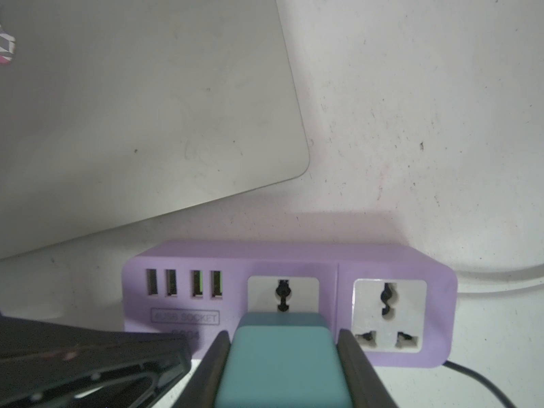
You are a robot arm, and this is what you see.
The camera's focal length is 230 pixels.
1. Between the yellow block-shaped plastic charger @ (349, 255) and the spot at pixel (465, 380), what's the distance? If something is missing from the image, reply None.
None
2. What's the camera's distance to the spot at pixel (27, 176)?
around 0.123 meters
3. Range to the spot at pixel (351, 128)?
around 0.137 meters
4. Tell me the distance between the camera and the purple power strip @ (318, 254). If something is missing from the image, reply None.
around 0.116 meters
